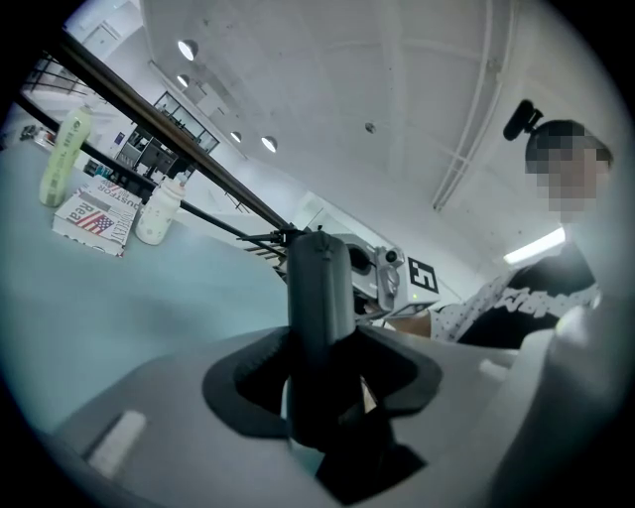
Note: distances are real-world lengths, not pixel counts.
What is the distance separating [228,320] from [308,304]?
344 millimetres

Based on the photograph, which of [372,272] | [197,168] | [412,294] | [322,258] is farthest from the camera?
[197,168]

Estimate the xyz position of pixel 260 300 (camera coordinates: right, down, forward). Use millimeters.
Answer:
(-235, 174, 523)

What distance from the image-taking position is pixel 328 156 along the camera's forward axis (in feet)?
12.301

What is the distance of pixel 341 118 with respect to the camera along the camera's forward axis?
8.197 feet

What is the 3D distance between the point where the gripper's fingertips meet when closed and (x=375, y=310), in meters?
0.117

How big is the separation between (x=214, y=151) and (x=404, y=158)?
6733 mm

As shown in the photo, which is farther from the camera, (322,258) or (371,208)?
(371,208)

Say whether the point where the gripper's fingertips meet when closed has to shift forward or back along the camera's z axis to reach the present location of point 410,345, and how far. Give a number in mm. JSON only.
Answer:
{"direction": "back", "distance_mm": 40}

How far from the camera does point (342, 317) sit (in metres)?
0.102

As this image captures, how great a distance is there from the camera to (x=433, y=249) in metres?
2.839

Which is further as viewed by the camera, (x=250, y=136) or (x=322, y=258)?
(x=250, y=136)

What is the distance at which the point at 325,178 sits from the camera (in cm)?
379.0

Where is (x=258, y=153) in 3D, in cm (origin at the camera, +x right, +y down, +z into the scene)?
(-250.4, -389.8, 489.9)

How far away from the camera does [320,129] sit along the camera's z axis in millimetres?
3052

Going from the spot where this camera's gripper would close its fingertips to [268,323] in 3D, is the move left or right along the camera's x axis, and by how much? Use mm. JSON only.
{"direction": "left", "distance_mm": 183}

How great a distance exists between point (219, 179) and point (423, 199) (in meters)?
3.840

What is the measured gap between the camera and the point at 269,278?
776 mm

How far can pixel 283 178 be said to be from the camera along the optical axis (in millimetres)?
4606

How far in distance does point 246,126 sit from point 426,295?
6.416 m

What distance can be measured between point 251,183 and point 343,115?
4025 millimetres

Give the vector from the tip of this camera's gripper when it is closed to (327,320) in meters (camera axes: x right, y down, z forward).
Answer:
(-0.005, -0.007, -0.012)

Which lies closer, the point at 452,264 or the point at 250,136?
the point at 452,264

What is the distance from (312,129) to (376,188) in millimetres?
2232

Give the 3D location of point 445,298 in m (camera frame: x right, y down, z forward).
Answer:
(2.642, 0.958, 2.630)

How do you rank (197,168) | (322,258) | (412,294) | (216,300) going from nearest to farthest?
(322,258) → (412,294) → (216,300) → (197,168)

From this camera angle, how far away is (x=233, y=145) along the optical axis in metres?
4.978
